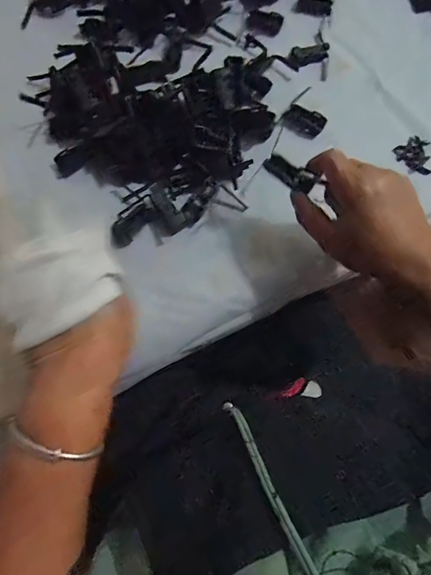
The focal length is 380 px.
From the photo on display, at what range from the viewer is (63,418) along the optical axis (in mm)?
250

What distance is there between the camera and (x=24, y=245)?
0.264 metres

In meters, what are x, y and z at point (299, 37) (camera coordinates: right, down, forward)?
(0.105, -0.312, 0.478)

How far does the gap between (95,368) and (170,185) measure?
204 mm

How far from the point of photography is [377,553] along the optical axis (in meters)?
0.178

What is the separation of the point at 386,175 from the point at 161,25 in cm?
36.9

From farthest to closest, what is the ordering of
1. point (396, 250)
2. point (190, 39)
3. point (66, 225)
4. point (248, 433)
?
point (190, 39), point (66, 225), point (396, 250), point (248, 433)

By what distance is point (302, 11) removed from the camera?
501 mm

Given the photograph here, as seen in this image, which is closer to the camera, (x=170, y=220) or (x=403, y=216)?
(x=403, y=216)

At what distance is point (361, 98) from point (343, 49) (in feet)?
0.277

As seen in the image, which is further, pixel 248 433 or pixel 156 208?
pixel 156 208

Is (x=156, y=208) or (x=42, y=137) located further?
(x=42, y=137)

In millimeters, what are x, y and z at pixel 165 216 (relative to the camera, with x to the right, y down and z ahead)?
(-49, -70, 378)

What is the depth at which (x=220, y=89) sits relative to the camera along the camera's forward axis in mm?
404

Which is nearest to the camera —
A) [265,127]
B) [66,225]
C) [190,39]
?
[66,225]

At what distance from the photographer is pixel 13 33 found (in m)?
0.484

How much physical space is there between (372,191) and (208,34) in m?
0.344

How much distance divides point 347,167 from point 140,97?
245mm

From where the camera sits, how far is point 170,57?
45.7 cm

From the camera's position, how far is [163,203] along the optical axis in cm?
37.9

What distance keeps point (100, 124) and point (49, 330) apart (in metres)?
0.245

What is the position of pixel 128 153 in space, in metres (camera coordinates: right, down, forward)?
(-0.093, -0.142, 0.409)

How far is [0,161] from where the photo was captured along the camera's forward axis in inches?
16.06
